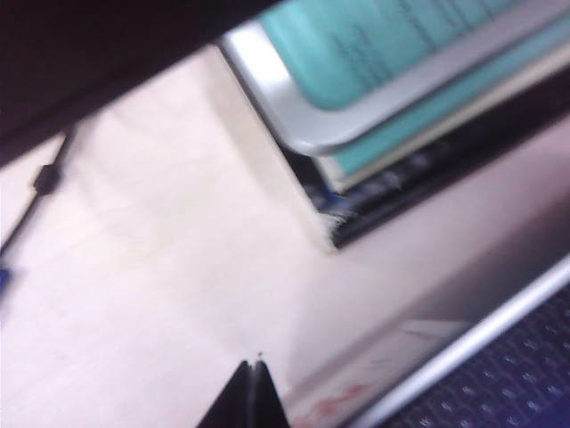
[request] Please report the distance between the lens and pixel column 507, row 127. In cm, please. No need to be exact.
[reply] Estimated at 28 cm.
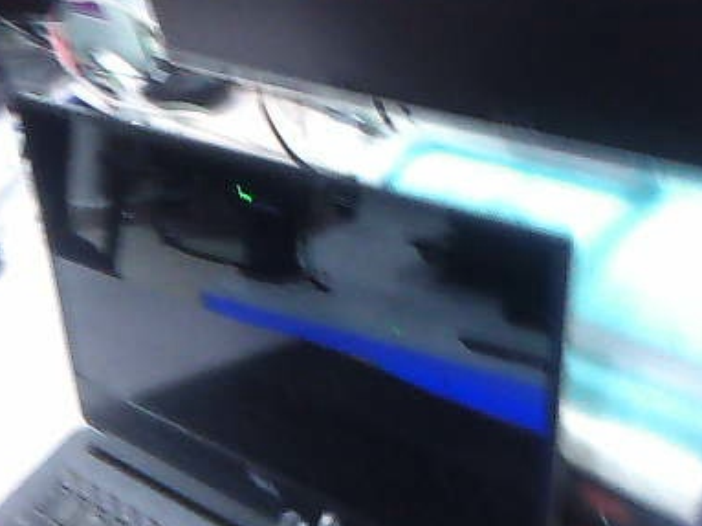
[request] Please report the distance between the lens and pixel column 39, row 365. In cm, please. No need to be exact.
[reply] Estimated at 62 cm.
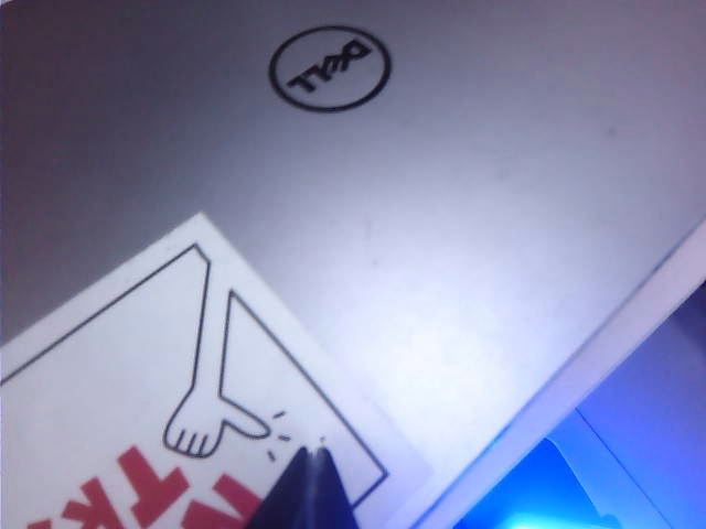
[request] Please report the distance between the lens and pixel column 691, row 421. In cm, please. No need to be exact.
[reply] Estimated at 99 cm.
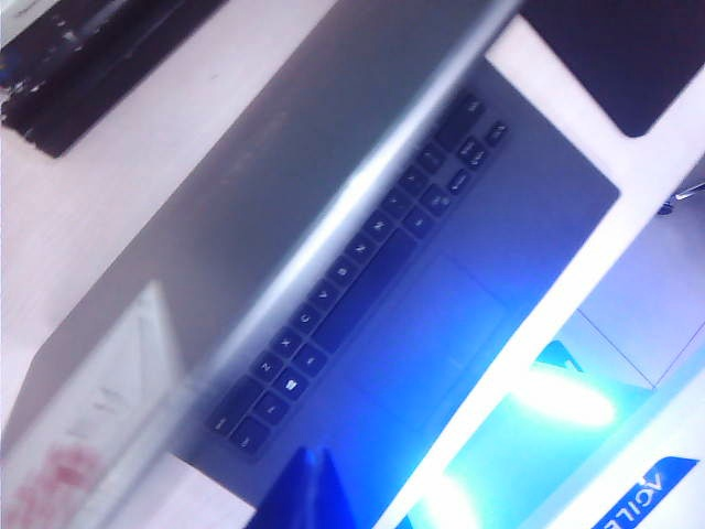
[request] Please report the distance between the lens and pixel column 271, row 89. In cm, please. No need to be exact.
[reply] Estimated at 31 cm.
